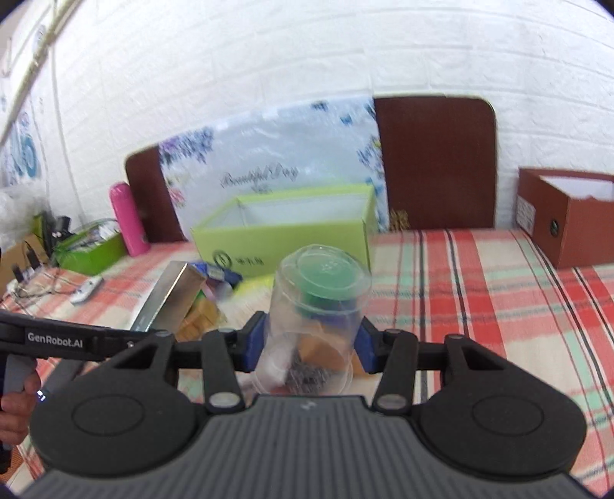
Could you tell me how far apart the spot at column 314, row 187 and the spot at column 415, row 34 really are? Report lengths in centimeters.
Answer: 35 cm
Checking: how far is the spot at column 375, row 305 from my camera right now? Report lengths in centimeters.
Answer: 35 cm
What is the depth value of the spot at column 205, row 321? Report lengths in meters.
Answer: 0.29 m
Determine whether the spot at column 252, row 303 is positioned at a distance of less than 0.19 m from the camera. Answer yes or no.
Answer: no
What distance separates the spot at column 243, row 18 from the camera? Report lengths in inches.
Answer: 17 in
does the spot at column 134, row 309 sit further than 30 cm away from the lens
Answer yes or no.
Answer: yes
